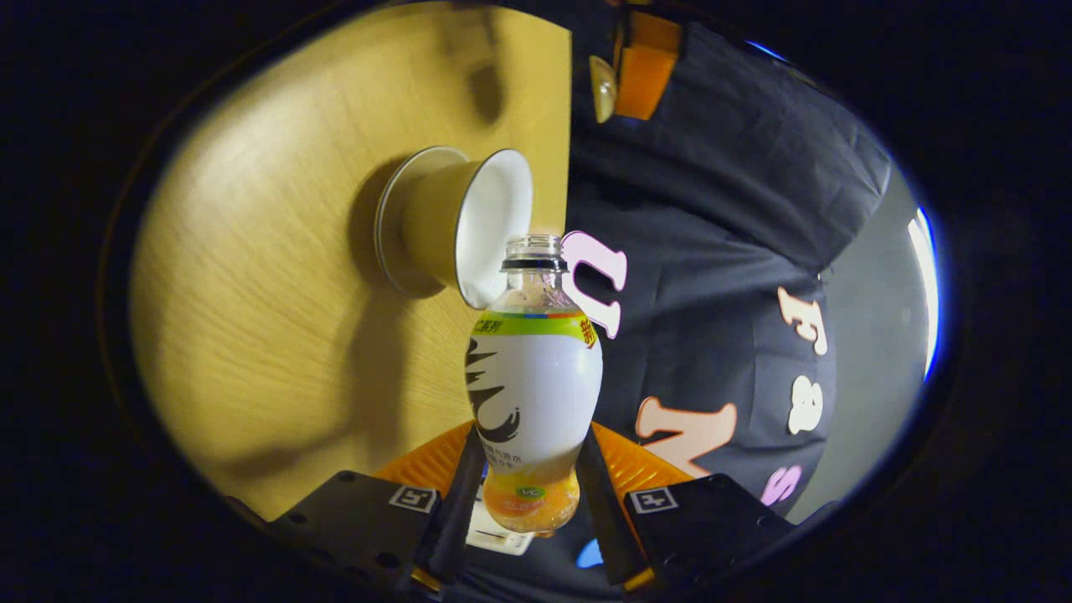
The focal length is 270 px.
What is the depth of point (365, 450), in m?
0.14
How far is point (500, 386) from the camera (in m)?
0.09
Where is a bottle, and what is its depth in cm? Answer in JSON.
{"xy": [533, 357], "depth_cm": 8.4}
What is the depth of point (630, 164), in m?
0.78
